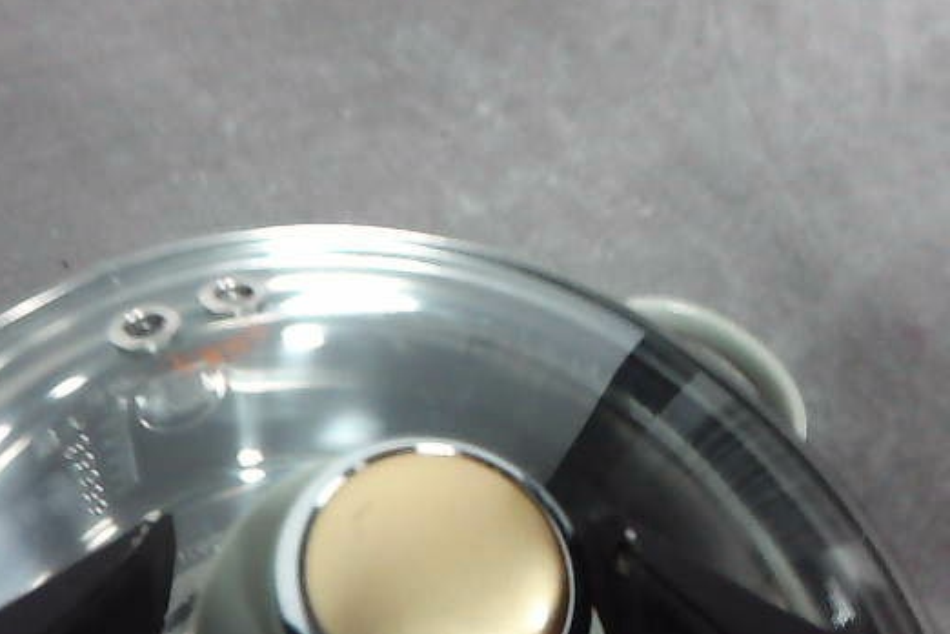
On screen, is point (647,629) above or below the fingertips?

below

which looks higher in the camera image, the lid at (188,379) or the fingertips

the lid at (188,379)

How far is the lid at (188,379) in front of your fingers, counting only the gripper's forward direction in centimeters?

roughly 8.6 cm

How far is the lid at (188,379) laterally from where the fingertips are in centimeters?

left by 5.0 cm

